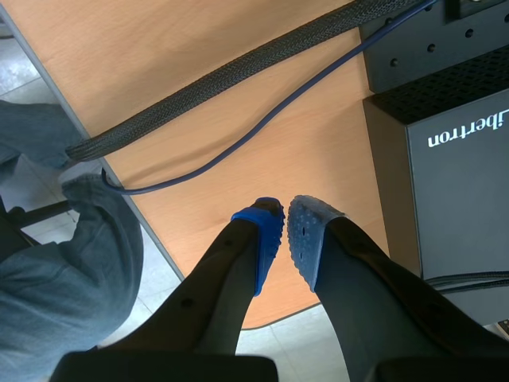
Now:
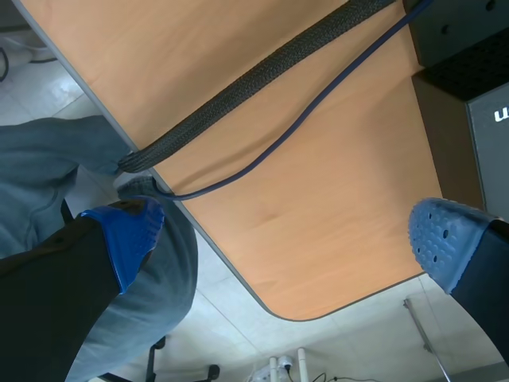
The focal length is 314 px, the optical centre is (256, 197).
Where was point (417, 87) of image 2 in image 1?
[367, 110]
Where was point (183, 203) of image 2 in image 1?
[132, 198]
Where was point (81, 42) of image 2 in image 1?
[38, 16]
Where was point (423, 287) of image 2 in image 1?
hidden
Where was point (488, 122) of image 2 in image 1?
[423, 147]
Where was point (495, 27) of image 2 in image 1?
[434, 67]
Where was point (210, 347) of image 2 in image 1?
hidden
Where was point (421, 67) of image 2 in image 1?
[372, 92]
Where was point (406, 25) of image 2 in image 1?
[361, 53]
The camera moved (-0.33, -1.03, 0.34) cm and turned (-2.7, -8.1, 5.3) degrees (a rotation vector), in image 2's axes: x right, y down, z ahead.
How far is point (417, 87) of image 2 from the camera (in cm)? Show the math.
Match in image 1: (367, 110)
Lens distortion: small
With the camera's turn undone = (367, 110) rotated by (2.7, 8.1, -5.3) degrees = (412, 75)
Parallax in y = 75 - 87 = -12 px
Pixels from centre = 75 - 197 = -122 px
Depth = (focal length * move down - pixels from centre * move ahead) / parallax = (314 * (-1.03) - (-122) * 0.34) / (-12) = (-323.42 - (-41.48)) / (-12) = -281.94 / (-12) = 23.5 cm
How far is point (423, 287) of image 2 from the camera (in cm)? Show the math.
Match in image 1: hidden, so can't triangulate
Depth by eye ~ 137.7 cm
